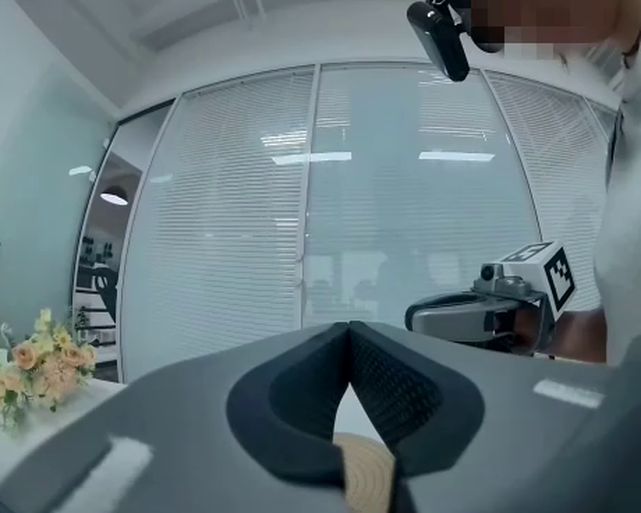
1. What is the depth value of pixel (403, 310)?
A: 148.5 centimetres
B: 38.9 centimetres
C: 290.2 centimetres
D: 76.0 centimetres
D
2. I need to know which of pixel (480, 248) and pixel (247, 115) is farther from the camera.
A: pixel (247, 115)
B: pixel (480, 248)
A
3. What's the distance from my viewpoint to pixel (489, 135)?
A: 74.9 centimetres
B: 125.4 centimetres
A
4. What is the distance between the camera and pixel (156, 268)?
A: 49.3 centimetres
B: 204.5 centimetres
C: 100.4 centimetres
C
